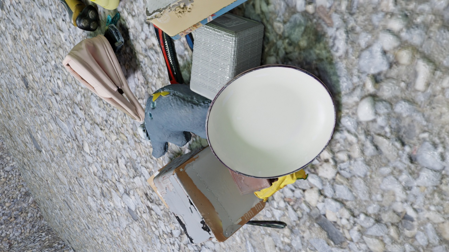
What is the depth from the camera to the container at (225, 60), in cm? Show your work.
Edges: (213, 20), (213, 99)
Real size across the view ≈ 12.4 cm
Apparent size = 99 - 20 = 79 px
Focal length ≈ 320 px
Depth = focal length × real size / apparent size = 320 × 12.4 / 79 = 50.2 cm
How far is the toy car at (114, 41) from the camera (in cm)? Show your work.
Edges: (106, 26), (120, 49)
Real size across the view ≈ 6.3 cm
Apparent size = √((120 - 106)² + (49 - 26)²) = 27 px
Depth = focal length × real size / apparent size = 320 × 6.3 / 27 = 74.7 cm
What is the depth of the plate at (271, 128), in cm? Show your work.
Edges: (206, 120), (336, 120)
Real size across the view ≈ 19.6 cm
Apparent size = 336 - 206 = 130 px
Depth = focal length × real size / apparent size = 320 × 19.6 / 130 = 48.2 cm
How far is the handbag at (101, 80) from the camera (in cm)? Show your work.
Edges: (75, 45), (143, 121)
Real size across the view ≈ 24.8 cm
Apparent size = √((143 - 75)² + (121 - 45)²) = 102 px
Depth = focal length × real size / apparent size = 320 × 24.8 / 102 = 77.8 cm
